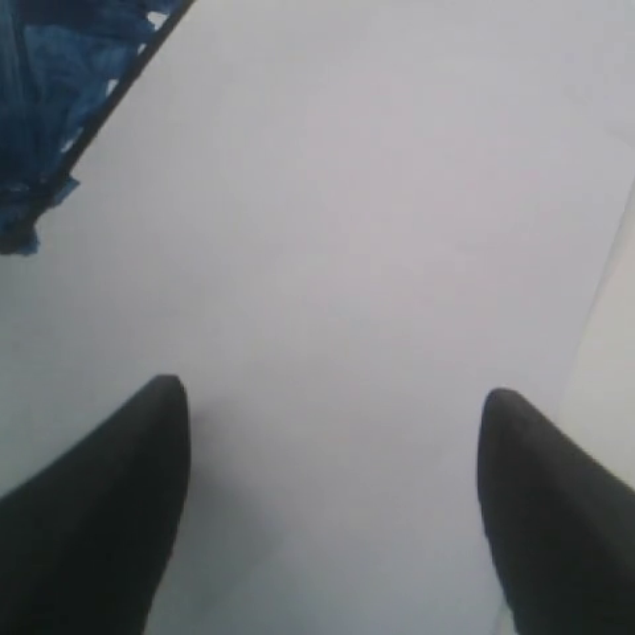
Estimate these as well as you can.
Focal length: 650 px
required lateral move for the blue-smeared drawn square at (5, 119) = left
forward distance from the gripper tips along the tool axis to the blue-smeared drawn square at (5, 119) (mm) = 45
the blue-smeared drawn square at (5, 119) vertical displacement from gripper boresight, wrist camera (mm; positive means down) = -56
